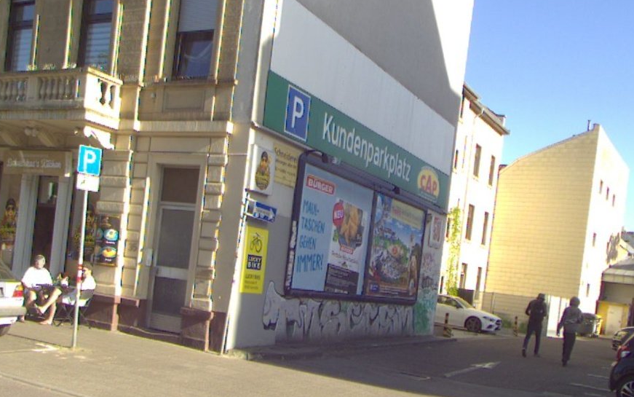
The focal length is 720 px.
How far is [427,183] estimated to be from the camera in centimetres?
2170

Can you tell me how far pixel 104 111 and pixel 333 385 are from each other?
7154 millimetres

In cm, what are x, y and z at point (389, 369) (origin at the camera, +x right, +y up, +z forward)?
(146, -331, 1422)

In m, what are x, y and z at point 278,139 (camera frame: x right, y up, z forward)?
(-0.77, 1.08, 14.26)

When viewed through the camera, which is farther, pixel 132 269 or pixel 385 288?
pixel 385 288

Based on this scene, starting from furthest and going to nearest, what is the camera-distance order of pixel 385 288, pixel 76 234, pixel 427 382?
pixel 385 288 > pixel 76 234 > pixel 427 382

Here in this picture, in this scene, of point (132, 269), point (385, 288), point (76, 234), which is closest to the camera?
point (132, 269)

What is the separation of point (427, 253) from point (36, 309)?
1230cm

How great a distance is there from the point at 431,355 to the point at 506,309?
21.0 metres

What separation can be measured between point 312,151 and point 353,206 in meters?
2.61

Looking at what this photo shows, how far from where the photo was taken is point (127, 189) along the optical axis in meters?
14.5

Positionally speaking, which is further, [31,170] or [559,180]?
[559,180]

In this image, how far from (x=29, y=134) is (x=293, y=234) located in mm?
5795

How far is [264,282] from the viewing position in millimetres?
14072

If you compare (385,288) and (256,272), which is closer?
(256,272)

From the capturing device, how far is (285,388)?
33.5 feet

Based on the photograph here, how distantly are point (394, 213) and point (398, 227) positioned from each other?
0.51 meters

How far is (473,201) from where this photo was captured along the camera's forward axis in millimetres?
43322

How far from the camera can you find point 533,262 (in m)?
45.4

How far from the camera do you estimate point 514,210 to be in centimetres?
4655

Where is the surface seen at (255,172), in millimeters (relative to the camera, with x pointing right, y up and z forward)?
(-1147, 445, 13429)

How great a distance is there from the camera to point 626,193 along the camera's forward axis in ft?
185

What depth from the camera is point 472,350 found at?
20.3 meters
